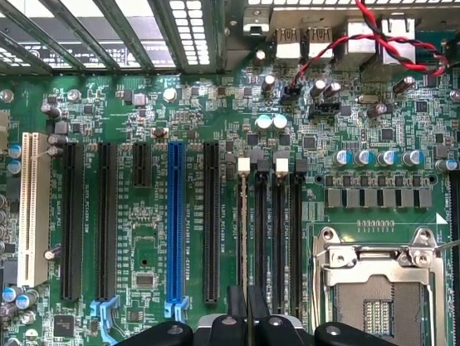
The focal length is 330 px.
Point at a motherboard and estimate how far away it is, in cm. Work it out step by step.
Pixel: (158, 191)
Endpoints: (2, 216), (451, 215)
Size in the image = √((451 - 2)² + (216 - 215)²) = 449 px
Actual size ≈ 26.8 cm
Distance = focal length × actual size / size in the image = 330 × 26.8 / 449 = 19.7 cm
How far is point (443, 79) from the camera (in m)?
0.20
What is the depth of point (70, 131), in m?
0.20
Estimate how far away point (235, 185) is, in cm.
19.5
